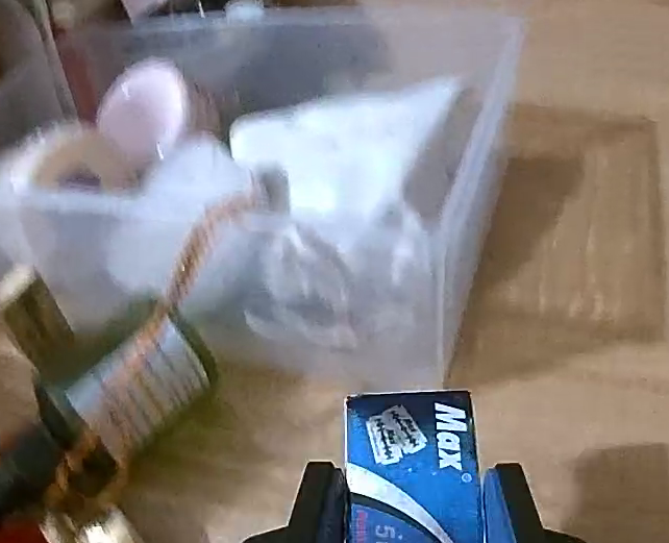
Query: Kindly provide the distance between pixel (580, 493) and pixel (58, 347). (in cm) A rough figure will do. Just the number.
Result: 21
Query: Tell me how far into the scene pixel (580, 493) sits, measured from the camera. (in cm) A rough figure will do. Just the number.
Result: 17
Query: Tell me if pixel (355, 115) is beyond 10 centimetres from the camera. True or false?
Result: true
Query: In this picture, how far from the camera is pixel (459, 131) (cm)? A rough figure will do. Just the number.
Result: 24
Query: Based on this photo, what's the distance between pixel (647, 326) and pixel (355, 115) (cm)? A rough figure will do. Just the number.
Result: 14
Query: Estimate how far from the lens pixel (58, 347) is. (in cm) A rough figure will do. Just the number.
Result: 25
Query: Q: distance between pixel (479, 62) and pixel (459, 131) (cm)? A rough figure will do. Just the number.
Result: 6
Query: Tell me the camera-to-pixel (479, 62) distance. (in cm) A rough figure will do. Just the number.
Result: 28
